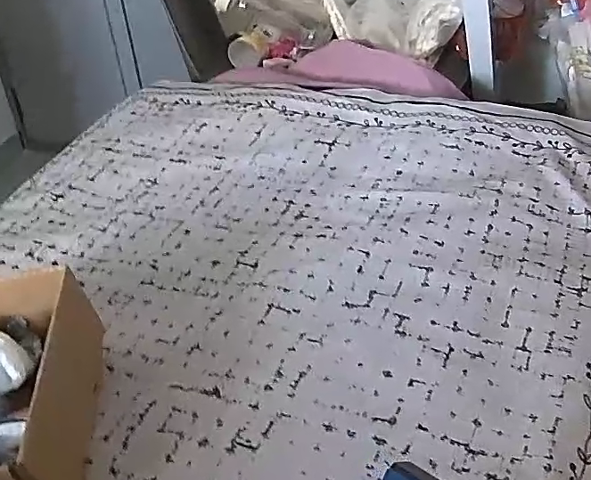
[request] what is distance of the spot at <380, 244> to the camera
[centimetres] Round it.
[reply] 62 cm.
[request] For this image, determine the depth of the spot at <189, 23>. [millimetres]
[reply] 1087 mm.
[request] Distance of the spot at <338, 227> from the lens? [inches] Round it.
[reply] 26 in.
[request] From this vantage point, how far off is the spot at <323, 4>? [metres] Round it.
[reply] 1.05 m.
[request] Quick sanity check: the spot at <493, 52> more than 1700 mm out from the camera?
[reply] Nope.
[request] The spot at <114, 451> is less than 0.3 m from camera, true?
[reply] Nope.
